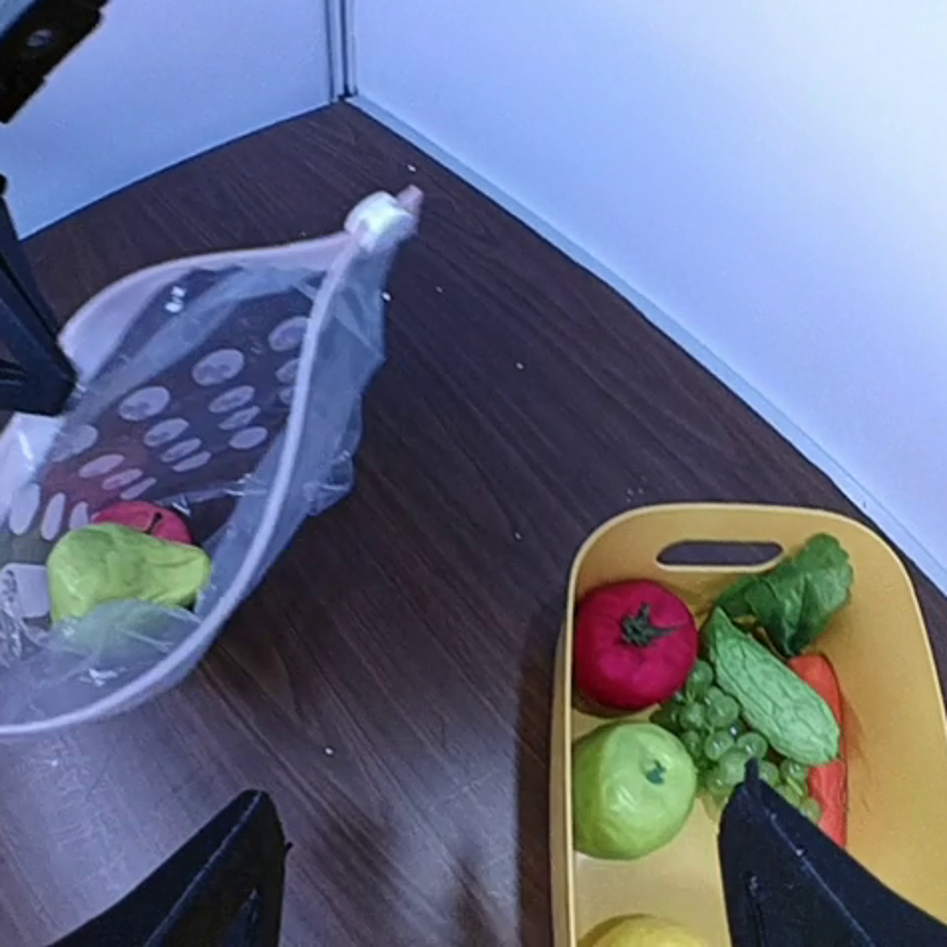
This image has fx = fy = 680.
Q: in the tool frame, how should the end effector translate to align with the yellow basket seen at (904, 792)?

right by 23.2cm / down by 20.5cm

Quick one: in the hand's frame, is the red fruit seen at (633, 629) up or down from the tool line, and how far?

down by 14.1cm

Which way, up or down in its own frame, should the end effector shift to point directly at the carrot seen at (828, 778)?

down

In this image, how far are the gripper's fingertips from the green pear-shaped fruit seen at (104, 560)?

27.9cm

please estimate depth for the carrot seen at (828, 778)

34.2cm

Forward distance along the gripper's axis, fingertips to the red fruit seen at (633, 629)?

23.2cm

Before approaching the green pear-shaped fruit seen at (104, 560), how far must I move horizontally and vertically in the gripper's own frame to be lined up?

left by 19.3cm / down by 7.4cm

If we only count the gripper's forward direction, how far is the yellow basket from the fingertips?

14.1cm

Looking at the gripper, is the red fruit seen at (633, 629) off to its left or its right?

right

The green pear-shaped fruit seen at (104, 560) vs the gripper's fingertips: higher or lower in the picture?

higher

